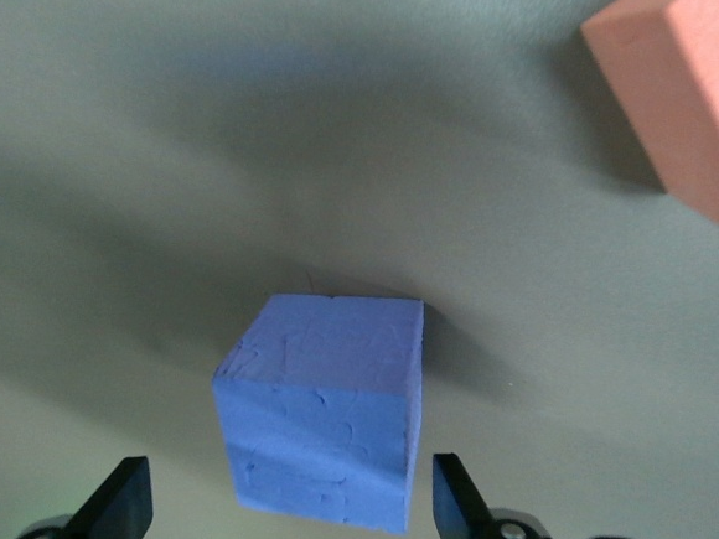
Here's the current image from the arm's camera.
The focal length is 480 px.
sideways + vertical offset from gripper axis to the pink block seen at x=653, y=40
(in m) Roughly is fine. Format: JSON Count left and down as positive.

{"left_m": -0.08, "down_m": -0.12}

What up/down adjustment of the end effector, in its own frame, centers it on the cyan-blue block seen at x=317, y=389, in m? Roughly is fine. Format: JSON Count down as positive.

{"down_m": -0.03}

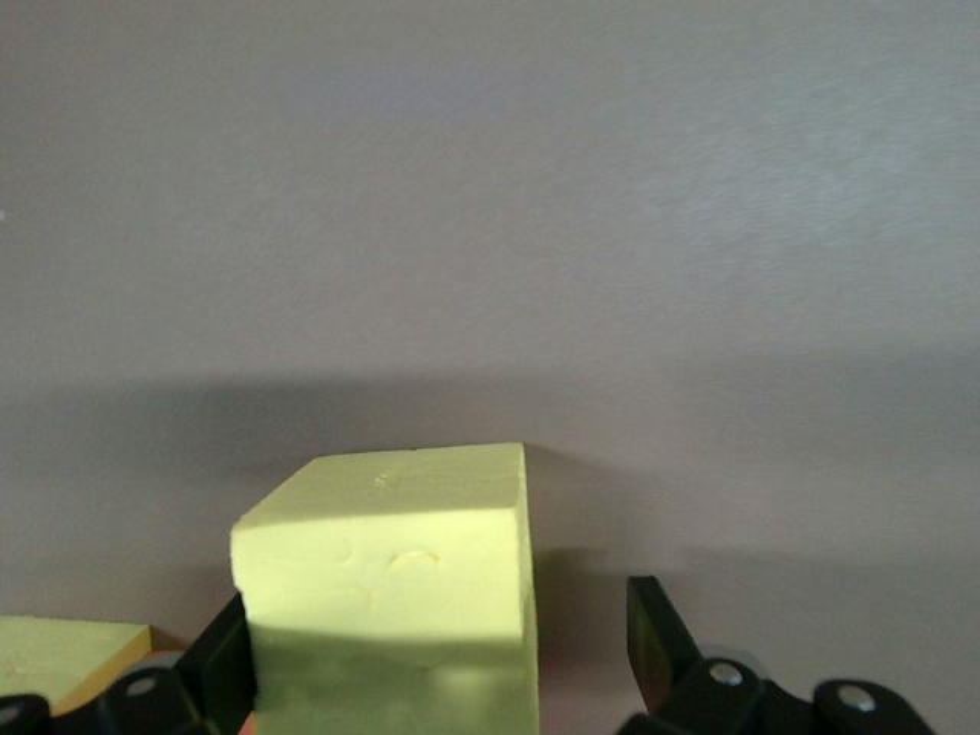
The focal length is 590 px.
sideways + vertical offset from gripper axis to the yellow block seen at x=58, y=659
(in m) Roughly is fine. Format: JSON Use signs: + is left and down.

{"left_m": 0.12, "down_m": 0.03}

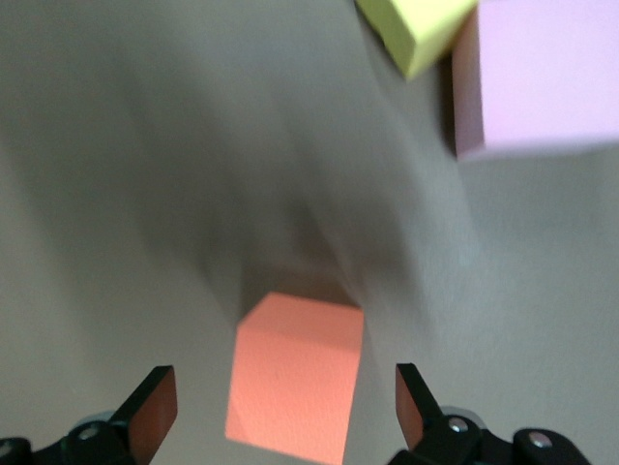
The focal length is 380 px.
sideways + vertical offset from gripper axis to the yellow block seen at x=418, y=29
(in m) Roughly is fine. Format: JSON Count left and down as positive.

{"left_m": -0.06, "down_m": -0.15}

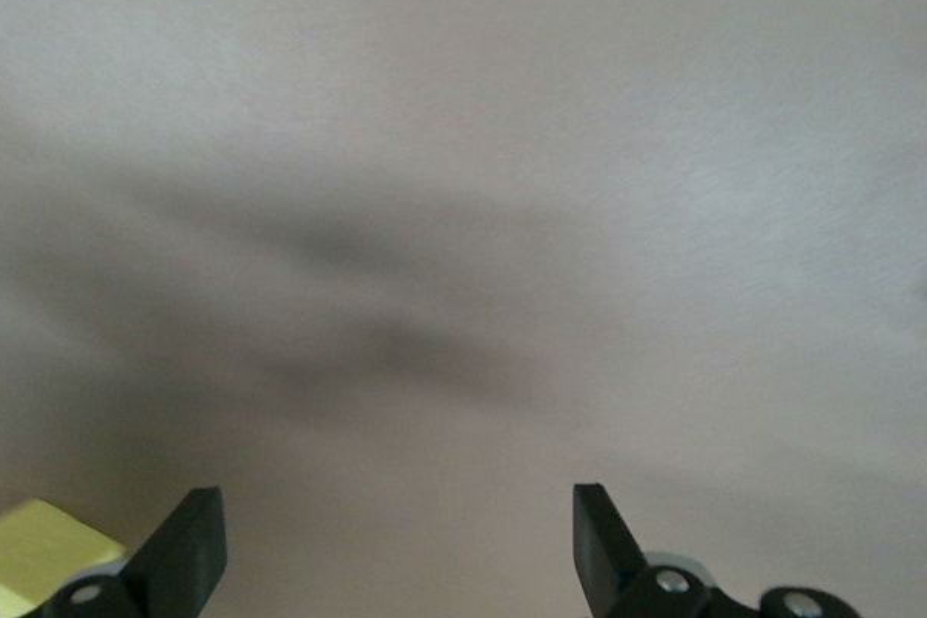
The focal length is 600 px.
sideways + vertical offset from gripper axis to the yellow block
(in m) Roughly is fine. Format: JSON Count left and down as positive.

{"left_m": 0.21, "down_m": 0.11}

